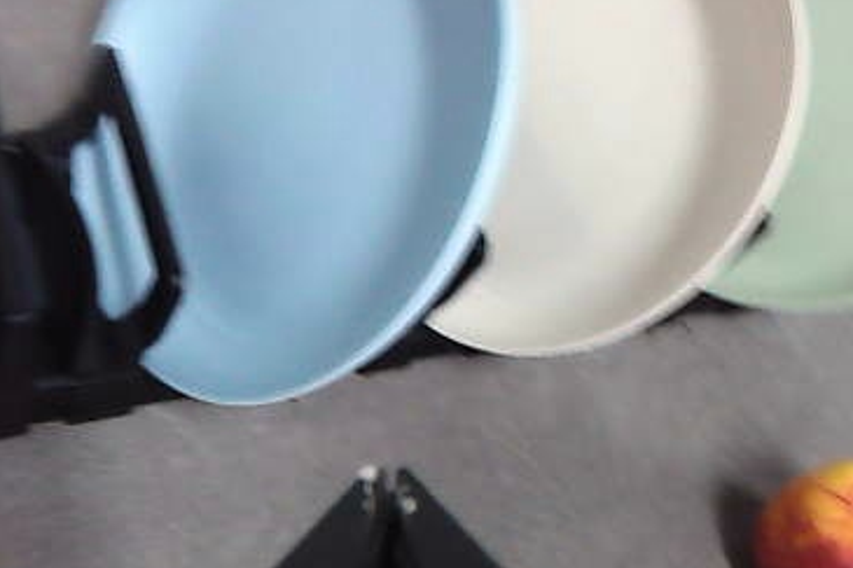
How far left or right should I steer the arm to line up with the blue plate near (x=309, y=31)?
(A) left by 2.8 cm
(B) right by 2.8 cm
A
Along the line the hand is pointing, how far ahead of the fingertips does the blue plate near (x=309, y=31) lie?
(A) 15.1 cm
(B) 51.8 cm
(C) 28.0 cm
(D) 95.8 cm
C
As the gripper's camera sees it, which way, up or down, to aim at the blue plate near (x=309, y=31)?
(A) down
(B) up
B
